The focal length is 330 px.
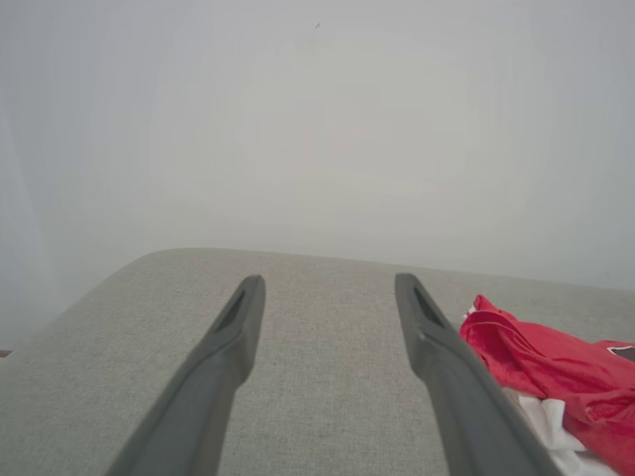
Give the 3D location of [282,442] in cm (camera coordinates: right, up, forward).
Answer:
(-2.5, -14.4, 23.3)

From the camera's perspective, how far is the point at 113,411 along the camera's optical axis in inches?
9.91

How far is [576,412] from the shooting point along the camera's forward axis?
194 mm

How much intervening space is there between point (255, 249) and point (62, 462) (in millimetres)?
470

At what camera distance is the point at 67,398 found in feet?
0.857

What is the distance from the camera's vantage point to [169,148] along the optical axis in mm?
592

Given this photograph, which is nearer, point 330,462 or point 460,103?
point 330,462

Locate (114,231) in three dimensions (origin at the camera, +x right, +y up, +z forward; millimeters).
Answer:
(-411, 13, 681)

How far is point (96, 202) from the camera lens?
25.74 inches

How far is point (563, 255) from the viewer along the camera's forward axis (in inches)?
25.21

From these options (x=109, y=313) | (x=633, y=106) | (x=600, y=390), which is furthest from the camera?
(x=633, y=106)

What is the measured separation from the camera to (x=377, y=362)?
0.967 ft

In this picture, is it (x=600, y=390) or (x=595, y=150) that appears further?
(x=595, y=150)

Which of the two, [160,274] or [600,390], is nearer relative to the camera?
[600,390]

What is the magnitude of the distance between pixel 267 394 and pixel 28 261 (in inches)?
28.49

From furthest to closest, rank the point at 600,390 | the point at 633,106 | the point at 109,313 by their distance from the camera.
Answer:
the point at 633,106 → the point at 109,313 → the point at 600,390

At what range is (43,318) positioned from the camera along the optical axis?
0.767 m

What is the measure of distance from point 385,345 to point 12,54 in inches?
29.20

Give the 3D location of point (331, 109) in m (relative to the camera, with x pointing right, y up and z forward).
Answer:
(0.024, 0.214, 0.542)

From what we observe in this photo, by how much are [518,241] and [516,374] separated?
0.482 metres

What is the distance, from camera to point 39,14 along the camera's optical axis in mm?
507

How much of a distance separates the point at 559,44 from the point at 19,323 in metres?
1.146

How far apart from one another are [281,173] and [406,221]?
252 mm
